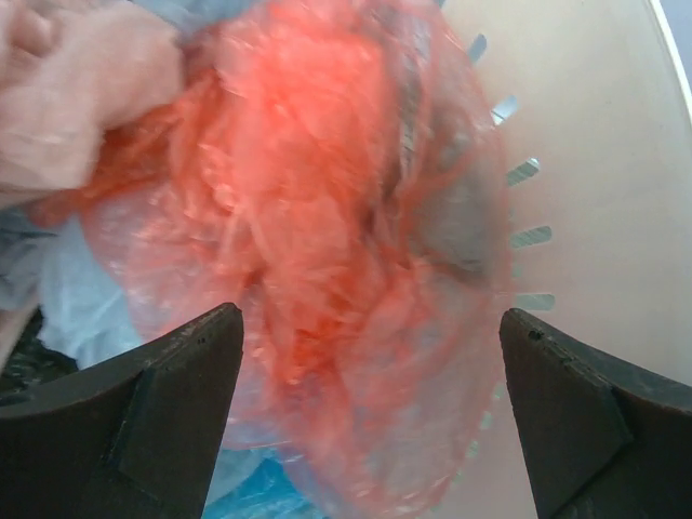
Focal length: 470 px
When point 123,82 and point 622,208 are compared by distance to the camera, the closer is point 622,208.
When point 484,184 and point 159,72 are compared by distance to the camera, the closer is point 484,184.
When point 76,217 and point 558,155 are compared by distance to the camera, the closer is point 558,155.
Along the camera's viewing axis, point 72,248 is 216mm out.
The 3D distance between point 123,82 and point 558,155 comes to 176mm.
